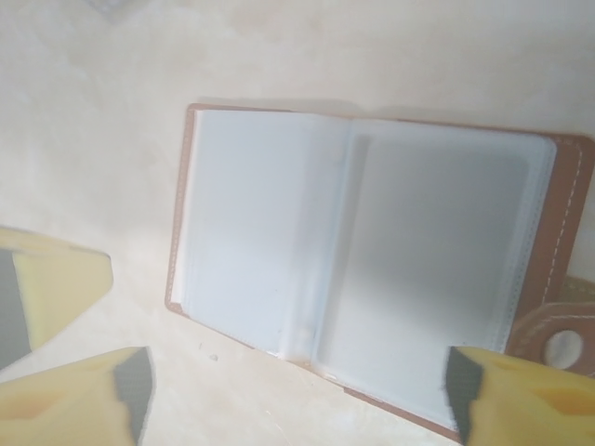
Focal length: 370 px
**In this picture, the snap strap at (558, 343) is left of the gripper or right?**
Right

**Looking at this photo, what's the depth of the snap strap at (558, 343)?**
10.5 centimeters

